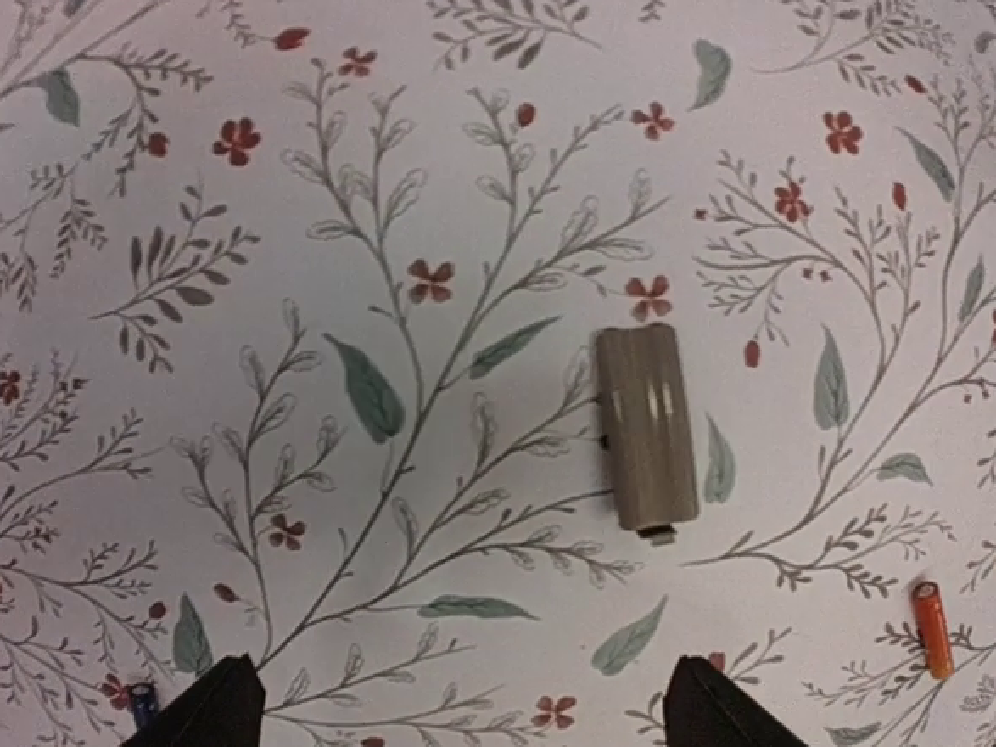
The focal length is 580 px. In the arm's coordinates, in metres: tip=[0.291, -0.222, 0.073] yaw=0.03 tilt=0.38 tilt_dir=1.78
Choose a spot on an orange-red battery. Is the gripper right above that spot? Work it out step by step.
Orange-red battery: pixel (925, 596)
Spot straight below the gripper: (481, 562)
Gap right in the picture ≈ 0.157 m
Gap up in the picture ≈ -0.020 m
Picture right, in the arm's axes = (cos(yaw), sin(yaw)) = (cos(0.03), sin(0.03)) = (1.000, 0.030)
Picture up, in the arm's axes = (-sin(yaw), cos(yaw)) = (-0.030, 1.000)
Move = gap right · picture right + gap up · picture up = 0.157 · (1.000, 0.030) + (-0.020) · (-0.030, 1.000) = (0.158, -0.015) m
New position = tip + move = (0.291, -0.222) + (0.158, -0.015) = (0.449, -0.237) m
Length of the move = √(0.158² + (-0.015)²) = 0.159 m
Lined up (within 0.02 m)? 0.159 ≥ 0.02, so no
